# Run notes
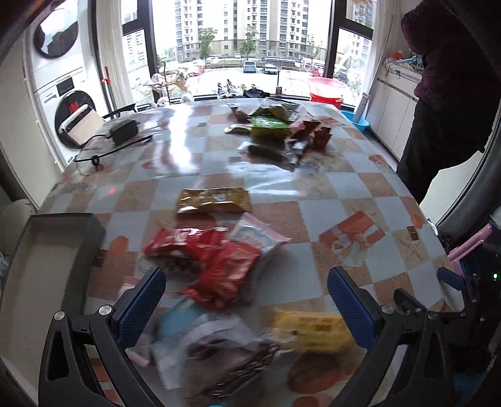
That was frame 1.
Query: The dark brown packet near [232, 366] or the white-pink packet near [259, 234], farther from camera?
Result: The white-pink packet is the more distant one.
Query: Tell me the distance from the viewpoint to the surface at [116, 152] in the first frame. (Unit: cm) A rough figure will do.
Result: Maybe 34 centimetres.
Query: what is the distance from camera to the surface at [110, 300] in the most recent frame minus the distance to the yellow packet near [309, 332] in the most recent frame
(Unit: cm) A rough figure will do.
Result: Roughly 2 centimetres farther from the camera.
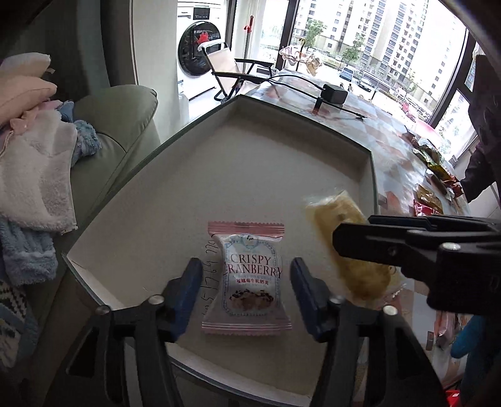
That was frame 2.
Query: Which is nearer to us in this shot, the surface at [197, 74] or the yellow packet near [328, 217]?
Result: It's the yellow packet near [328, 217].
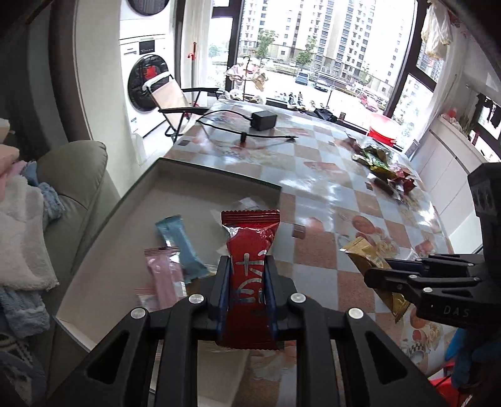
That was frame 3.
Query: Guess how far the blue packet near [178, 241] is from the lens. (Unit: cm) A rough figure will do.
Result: Maybe 22 centimetres.
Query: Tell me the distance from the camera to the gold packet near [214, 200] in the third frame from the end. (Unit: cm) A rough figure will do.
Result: Approximately 23 centimetres.
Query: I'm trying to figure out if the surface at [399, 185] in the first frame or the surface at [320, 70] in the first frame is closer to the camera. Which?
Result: The surface at [399, 185] in the first frame, it seems.
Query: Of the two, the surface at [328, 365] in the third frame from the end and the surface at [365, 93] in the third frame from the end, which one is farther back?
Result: The surface at [365, 93] in the third frame from the end is the more distant one.
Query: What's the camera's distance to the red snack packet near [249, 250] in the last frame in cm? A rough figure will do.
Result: 11 centimetres from the camera.
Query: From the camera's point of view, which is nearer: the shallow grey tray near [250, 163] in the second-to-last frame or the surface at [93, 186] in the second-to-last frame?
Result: That would be the shallow grey tray near [250, 163] in the second-to-last frame.
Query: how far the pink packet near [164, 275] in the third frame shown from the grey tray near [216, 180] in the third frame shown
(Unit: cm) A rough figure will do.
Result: I'd say 17 centimetres.
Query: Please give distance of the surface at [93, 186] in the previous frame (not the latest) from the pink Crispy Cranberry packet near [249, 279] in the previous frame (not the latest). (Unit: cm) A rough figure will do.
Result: It's about 42 centimetres.
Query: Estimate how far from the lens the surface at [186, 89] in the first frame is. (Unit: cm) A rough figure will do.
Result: 135 centimetres, roughly.
